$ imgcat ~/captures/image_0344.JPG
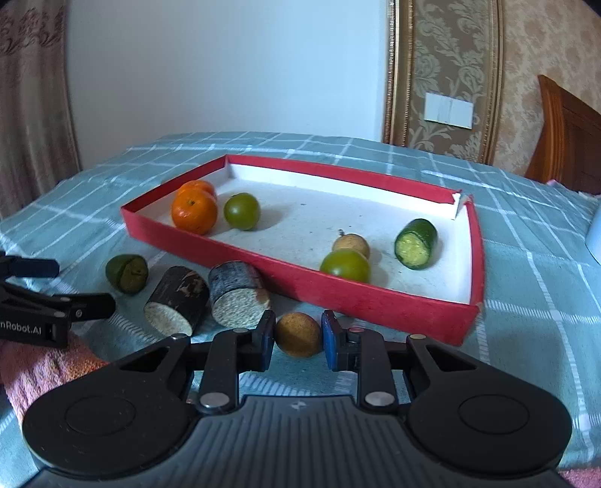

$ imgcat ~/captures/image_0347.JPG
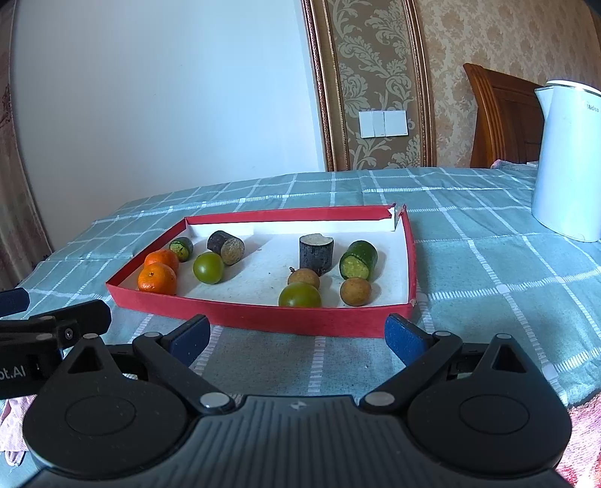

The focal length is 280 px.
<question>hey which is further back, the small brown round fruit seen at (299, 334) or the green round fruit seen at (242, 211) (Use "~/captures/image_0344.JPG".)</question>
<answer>green round fruit</answer>
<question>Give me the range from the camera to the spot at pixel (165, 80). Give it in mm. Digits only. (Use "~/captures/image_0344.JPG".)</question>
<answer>767</answer>
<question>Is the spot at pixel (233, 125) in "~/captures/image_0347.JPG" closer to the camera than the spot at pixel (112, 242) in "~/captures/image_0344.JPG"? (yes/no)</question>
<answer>No.</answer>
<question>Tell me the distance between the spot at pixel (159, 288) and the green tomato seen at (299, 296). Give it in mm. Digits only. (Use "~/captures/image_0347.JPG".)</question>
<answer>149</answer>
